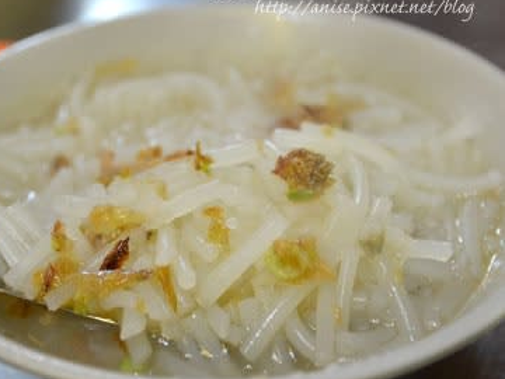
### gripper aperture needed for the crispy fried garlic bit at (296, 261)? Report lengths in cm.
1.0

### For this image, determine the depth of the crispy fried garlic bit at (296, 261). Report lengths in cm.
23.8

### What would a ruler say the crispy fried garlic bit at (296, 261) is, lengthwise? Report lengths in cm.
1.4

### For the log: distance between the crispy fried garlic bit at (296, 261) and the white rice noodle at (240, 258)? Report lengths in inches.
0.5

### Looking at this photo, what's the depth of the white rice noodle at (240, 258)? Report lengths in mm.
240

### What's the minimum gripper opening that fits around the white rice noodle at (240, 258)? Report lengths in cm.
0.5

